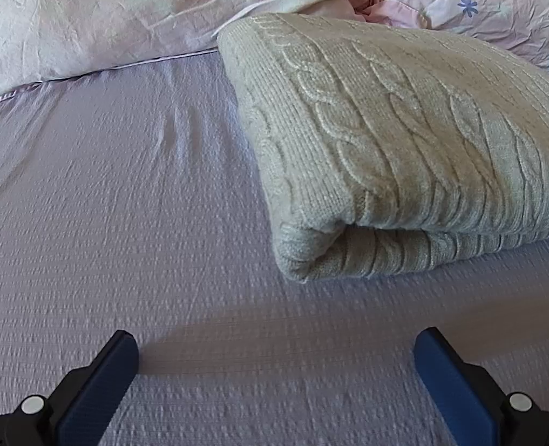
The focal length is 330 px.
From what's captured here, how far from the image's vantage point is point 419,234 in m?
0.115

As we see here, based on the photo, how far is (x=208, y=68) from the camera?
25.7cm

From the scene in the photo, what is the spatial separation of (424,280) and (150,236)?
12.1 centimetres

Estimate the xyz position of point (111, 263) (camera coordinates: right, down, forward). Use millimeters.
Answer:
(-72, 17, 134)

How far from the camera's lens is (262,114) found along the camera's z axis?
0.114m

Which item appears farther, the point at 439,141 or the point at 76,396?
the point at 439,141

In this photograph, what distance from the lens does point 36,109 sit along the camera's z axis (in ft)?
0.791

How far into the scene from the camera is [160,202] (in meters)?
0.156

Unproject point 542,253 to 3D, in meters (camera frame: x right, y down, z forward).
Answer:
(0.145, 0.014, 0.136)

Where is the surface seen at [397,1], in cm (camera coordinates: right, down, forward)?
(12.5, -23.2, 27.2)

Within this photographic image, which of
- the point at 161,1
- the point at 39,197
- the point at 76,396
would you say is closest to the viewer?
the point at 76,396

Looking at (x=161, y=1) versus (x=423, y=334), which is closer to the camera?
(x=423, y=334)

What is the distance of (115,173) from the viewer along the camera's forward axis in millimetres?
172

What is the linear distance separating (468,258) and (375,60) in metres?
0.096

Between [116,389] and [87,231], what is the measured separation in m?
0.087

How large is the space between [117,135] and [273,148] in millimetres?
142

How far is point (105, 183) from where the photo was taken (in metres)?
0.166

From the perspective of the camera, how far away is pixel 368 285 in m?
0.127

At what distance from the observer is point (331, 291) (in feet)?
0.413

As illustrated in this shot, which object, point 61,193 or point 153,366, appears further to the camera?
point 61,193

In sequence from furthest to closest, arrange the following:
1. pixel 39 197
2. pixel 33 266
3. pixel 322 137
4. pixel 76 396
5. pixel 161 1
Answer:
1. pixel 161 1
2. pixel 39 197
3. pixel 33 266
4. pixel 322 137
5. pixel 76 396

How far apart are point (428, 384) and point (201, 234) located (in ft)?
0.358

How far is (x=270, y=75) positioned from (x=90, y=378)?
11.8 centimetres
